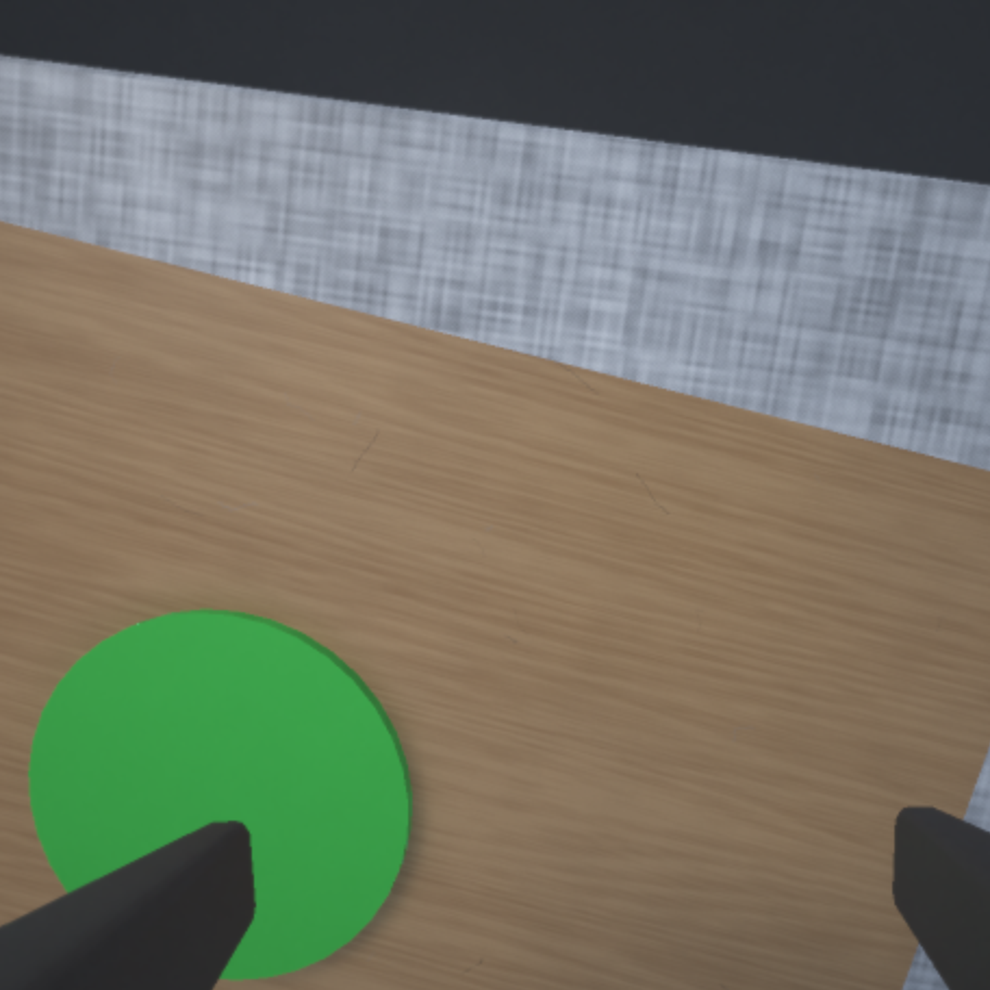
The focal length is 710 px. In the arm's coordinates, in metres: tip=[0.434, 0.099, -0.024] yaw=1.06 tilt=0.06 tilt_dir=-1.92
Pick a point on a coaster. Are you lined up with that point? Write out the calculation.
Coaster: pixel (229, 752)
Spot straight below the gripper: (588, 683)
Error right in the picture ~ -0.092 m
Error up in the picture ~ -0.017 m
Picture right, in the arm's axes = (cos(yaw), sin(yaw)) = (cos(1.06), sin(1.06)) = (0.489, 0.872)
Picture up, in the arm's axes = (-sin(yaw), cos(yaw)) = (-0.872, 0.489)
Move = error right * picture right + error up * picture up = -0.092 * (0.489, 0.872) + (-0.017) * (-0.872, 0.489) = (-0.030, -0.089) m
Target = tip + move = (0.434, 0.099) + (-0.030, -0.089) = (0.404, 0.010) m
Distance to move = sqrt((-0.030)**2 + (-0.089)**2) = 0.094 m
Lined up (within 0.02 m)? 0.094 >= 0.02, so no
